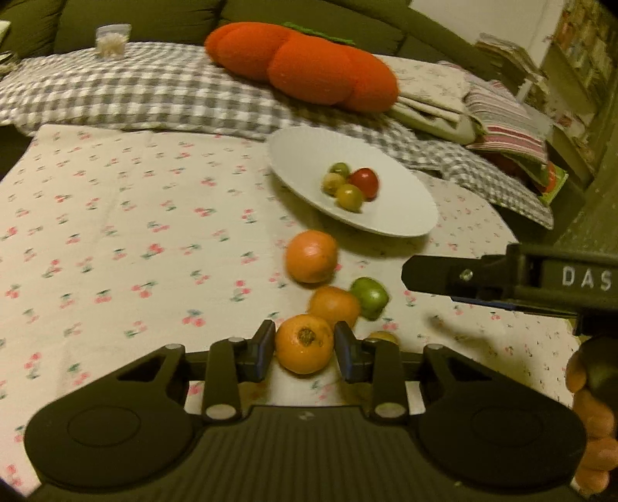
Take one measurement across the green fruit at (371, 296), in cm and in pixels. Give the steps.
True size ≈ 3.2 cm
Opposite edges: (361, 277), (380, 314)
Apparent size = √((380 − 361)² + (314 − 277)²) = 42 px
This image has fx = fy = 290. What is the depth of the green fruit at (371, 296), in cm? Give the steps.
Distance = focal length × true size ÷ apparent size = 290 × 3.2 ÷ 42 = 22.1 cm
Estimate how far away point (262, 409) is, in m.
0.06
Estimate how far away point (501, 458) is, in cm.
3.7
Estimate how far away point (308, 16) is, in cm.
63.6
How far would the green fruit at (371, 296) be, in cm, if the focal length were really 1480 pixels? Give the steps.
Distance = focal length × true size ÷ apparent size = 1480 × 3.2 ÷ 42 = 112.8 cm
